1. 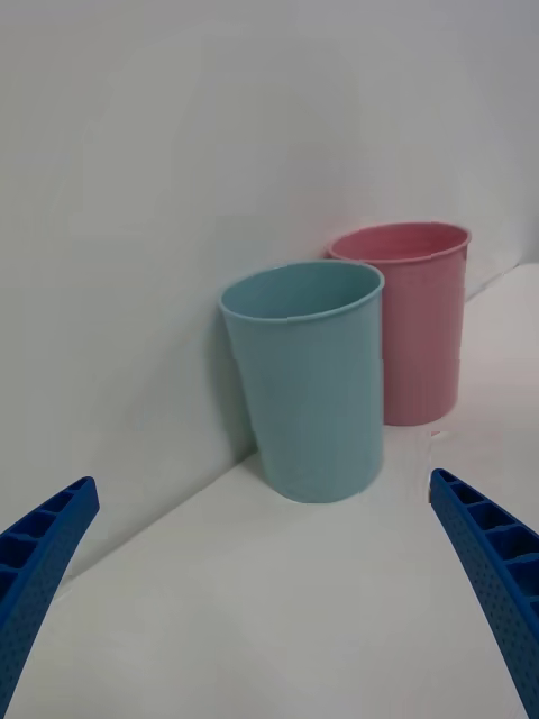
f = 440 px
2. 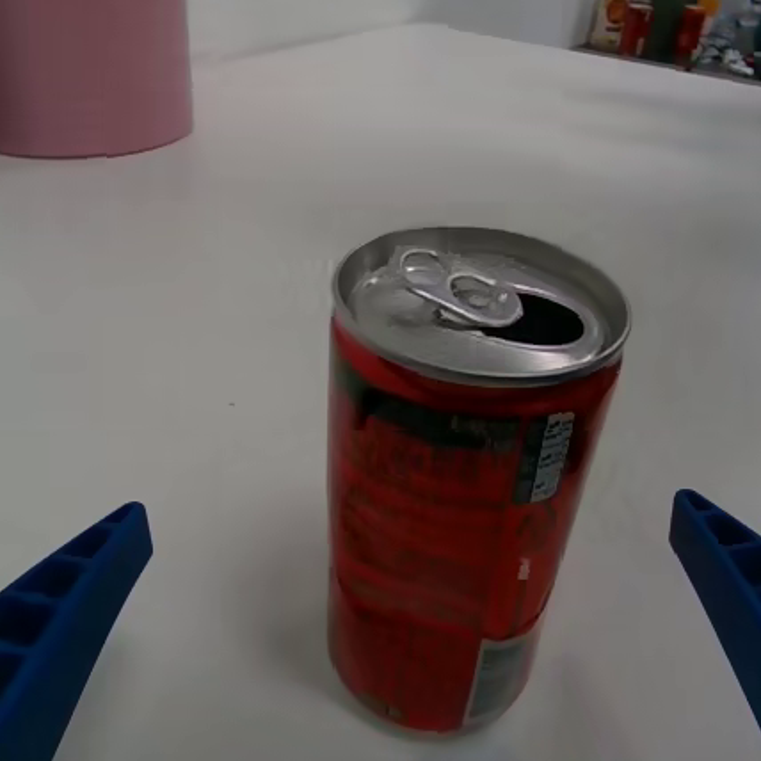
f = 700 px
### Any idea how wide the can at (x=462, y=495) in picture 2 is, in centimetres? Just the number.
4.8

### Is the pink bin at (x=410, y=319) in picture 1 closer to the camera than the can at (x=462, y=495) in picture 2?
Nope

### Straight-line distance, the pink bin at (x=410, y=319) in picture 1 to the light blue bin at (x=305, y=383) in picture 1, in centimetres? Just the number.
16.7

